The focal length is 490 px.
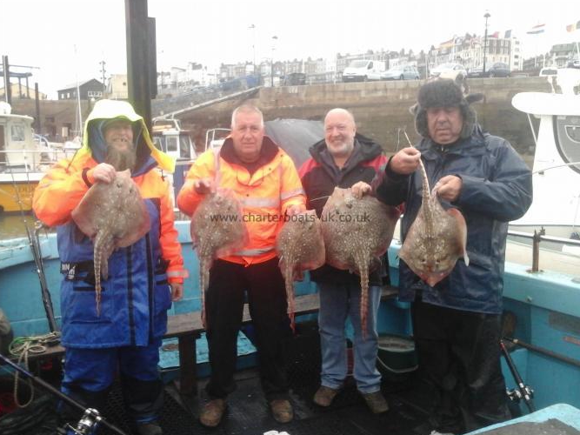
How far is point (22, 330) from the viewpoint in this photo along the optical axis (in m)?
4.60

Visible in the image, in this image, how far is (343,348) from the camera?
3947mm

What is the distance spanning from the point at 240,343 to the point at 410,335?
1.69 metres

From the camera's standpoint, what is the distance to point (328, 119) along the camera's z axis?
147 inches

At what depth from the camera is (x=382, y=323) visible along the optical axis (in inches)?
202

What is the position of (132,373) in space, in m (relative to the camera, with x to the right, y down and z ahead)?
(-1.06, 1.05, 3.32)

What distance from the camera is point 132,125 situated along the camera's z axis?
329cm

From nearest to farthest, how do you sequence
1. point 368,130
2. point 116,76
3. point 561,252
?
point 561,252
point 368,130
point 116,76

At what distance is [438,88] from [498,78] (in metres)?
33.6

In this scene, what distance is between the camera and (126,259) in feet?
10.2

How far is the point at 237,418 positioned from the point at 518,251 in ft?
12.9

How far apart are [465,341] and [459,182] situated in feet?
3.54

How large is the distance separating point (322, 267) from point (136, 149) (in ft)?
5.15

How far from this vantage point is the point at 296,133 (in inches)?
352

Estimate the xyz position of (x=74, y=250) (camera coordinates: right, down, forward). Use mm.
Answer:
(-1328, 201, 3047)

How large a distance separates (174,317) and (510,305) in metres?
2.78

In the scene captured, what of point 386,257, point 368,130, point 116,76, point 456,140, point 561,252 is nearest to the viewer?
point 456,140

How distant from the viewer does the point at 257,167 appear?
139 inches

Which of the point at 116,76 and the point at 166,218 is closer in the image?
the point at 166,218

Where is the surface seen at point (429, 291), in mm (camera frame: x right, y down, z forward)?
(906, 478, 3209)

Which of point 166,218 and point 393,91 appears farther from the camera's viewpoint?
point 393,91

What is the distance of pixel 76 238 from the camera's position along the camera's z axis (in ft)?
10.0

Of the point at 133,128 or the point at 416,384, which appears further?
the point at 416,384
